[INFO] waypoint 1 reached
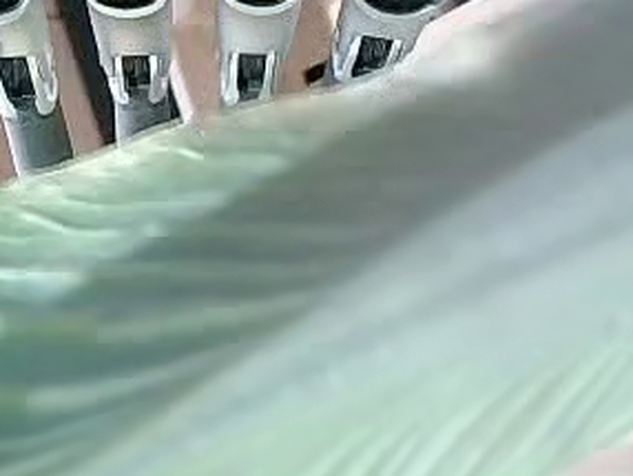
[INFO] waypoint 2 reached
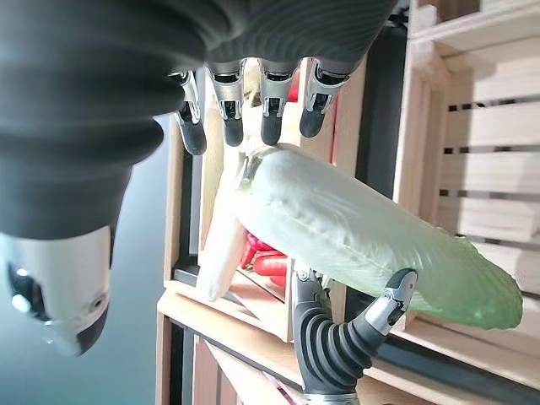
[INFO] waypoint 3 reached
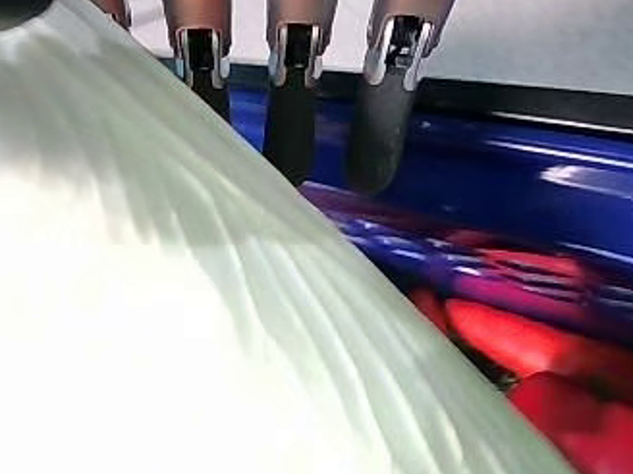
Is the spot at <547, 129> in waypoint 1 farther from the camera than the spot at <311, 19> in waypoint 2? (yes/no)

yes

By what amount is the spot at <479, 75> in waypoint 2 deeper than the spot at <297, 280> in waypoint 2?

about 147 millimeters

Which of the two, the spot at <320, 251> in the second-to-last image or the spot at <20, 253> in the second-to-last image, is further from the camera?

the spot at <320, 251> in the second-to-last image

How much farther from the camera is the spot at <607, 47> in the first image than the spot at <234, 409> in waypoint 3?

38 millimeters

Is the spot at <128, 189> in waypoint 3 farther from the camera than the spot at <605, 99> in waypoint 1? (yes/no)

no

